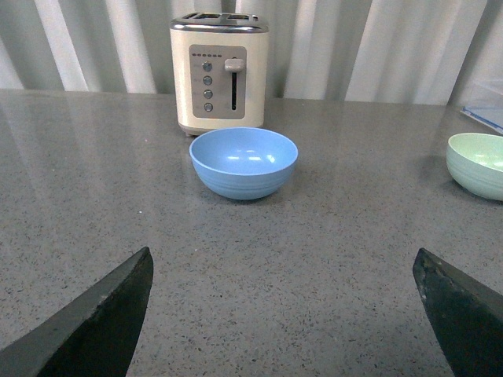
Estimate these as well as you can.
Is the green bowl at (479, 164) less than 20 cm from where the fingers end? no
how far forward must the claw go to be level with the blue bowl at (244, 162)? around 33.6 cm
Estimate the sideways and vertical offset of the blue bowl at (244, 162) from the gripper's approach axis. left: 1.8 cm and down: 11.9 cm
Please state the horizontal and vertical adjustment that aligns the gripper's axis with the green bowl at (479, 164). right: 27.1 cm and down: 9.1 cm
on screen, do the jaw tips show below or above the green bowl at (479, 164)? below
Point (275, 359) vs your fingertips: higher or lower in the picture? lower
